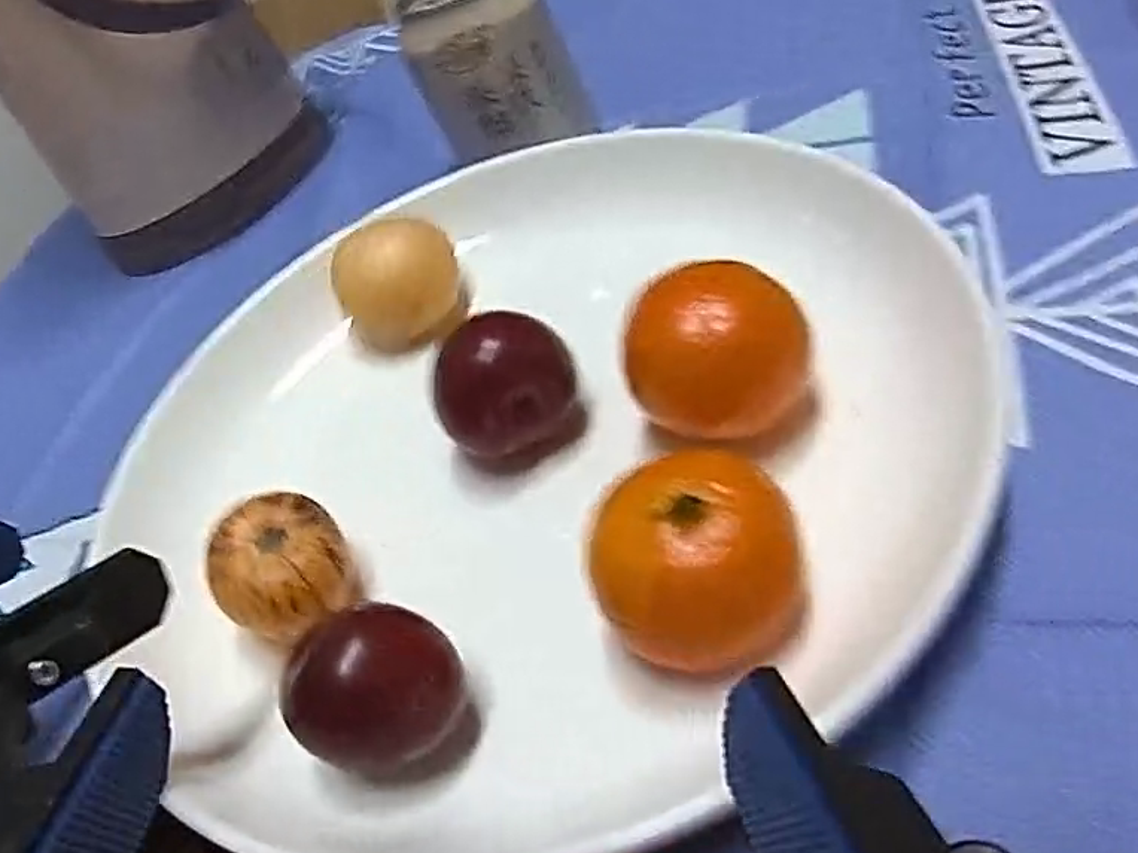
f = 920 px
### Would you say the white plate or the tan round fruit at pixel 395,280 is farther from the camera?
the tan round fruit

### Does the tan round fruit at pixel 395,280 fit in 0.1 metres of space side to side? (Y/N)
Y

### i need the depth for the speckled orange fruit at pixel 283,558
0.226 metres

